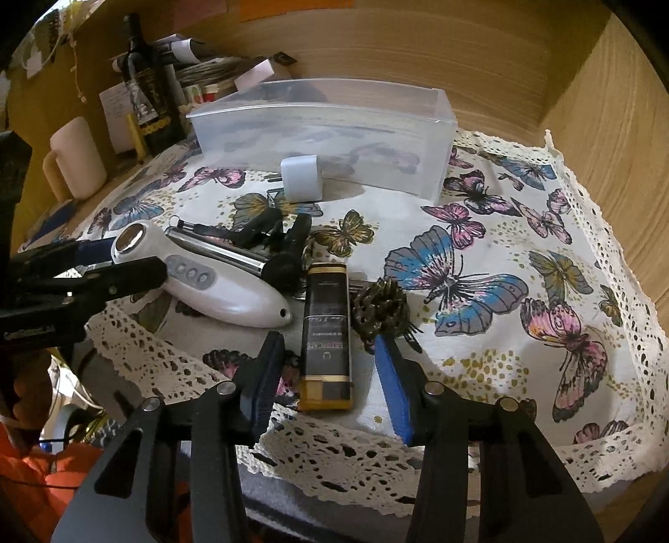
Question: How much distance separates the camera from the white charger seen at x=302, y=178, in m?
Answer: Around 0.186 m.

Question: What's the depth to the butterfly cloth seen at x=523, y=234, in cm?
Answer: 17.3 cm from the camera.

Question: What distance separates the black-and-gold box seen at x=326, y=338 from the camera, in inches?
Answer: Approximately 4.5 in.

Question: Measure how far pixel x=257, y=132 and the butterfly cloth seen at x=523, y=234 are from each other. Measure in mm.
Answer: Approximately 250 mm.

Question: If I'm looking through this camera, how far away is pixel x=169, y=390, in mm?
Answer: Roughly 106 mm.

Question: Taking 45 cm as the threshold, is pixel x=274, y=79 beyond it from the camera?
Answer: no

